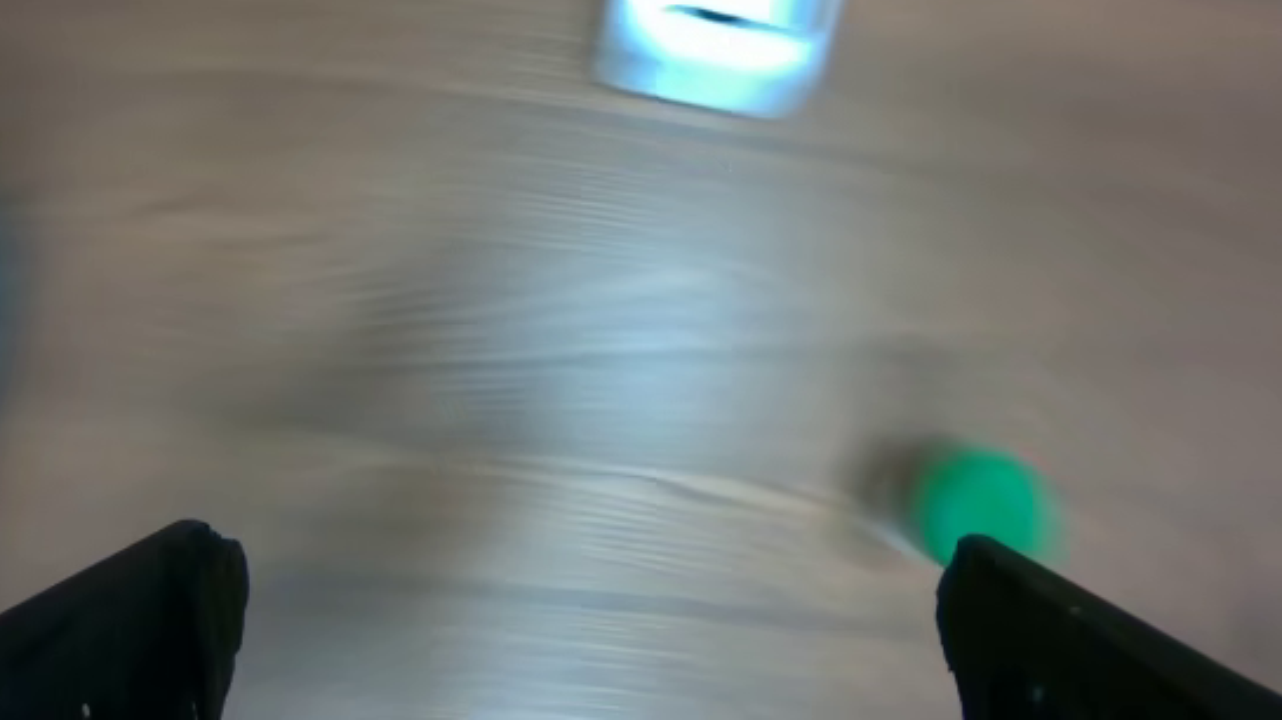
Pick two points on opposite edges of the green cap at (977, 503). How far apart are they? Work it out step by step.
Real size ≈ 7.4 cm
Opposite edges: (912, 510), (1050, 497)
Size in pixels = √((1050 - 912)² + (510 - 497)²) = 139 px
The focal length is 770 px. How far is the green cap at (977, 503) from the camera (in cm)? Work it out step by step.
Depth = focal length · real size / size in pixels = 770 · 7.4 / 139 = 41.0 cm
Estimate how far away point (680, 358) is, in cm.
46.1
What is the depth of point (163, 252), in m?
0.432
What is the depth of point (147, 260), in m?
0.431
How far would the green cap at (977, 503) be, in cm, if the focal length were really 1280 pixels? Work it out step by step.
Depth = focal length · real size / size in pixels = 1280 · 7.4 / 139 = 68.1 cm
